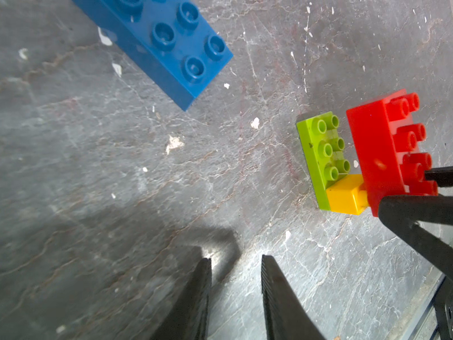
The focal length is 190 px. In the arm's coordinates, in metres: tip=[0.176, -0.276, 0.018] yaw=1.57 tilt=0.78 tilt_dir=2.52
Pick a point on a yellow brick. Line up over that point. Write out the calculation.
Yellow brick: at (347, 194)
Spot straight below the gripper: (227, 264)
Offset right in the image ≈ 0.072 m
Offset up in the image ≈ 0.035 m
Image right, in the arm's axes = (cos(yaw), sin(yaw)) = (cos(1.57), sin(1.57)) = (0.001, 1.000)
Image up, in the arm's axes = (-sin(yaw), cos(yaw)) = (-1.000, 0.001)
Move = offset right · image right + offset up · image up = 0.072 · (0.001, 1.000) + 0.035 · (-1.000, 0.001) = (-0.035, 0.072) m
New position = tip + move = (0.176, -0.276) + (-0.035, 0.072) = (0.141, -0.204) m
Distance to move = √((-0.035)² + 0.072²) = 0.080 m
Lined up before the move (within 0.02 m)? 0.080 ≥ 0.02, so no
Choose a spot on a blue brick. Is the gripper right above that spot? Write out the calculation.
Blue brick: at (162, 32)
Spot straight below the gripper: (227, 264)
Offset right in the image ≈ -0.041 m
Offset up in the image ≈ 0.097 m
Image right, in the arm's axes = (cos(yaw), sin(yaw)) = (cos(1.57), sin(1.57)) = (0.001, 1.000)
Image up, in the arm's axes = (-sin(yaw), cos(yaw)) = (-1.000, 0.001)
Move = offset right · image right + offset up · image up = -0.041 · (0.001, 1.000) + 0.097 · (-1.000, 0.001) = (-0.097, -0.041) m
New position = tip + move = (0.176, -0.276) + (-0.097, -0.041) = (0.079, -0.317) m
Distance to move = √((-0.097)² + (-0.041)²) = 0.105 m
Lined up (within 0.02 m)? 0.105 ≥ 0.02, so no
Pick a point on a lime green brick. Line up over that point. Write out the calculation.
Lime green brick: at (322, 144)
Spot straight below the gripper: (227, 264)
Offset right in the image ≈ 0.066 m
Offset up in the image ≈ 0.066 m
Image right, in the arm's axes = (cos(yaw), sin(yaw)) = (cos(1.57), sin(1.57)) = (0.001, 1.000)
Image up, in the arm's axes = (-sin(yaw), cos(yaw)) = (-1.000, 0.001)
Move = offset right · image right + offset up · image up = 0.066 · (0.001, 1.000) + 0.066 · (-1.000, 0.001) = (-0.066, 0.066) m
New position = tip + move = (0.176, -0.276) + (-0.066, 0.066) = (0.110, -0.210) m
Distance to move = √((-0.066)² + 0.066²) = 0.093 m
Lined up before the move (within 0.02 m)? 0.093 ≥ 0.02, so no
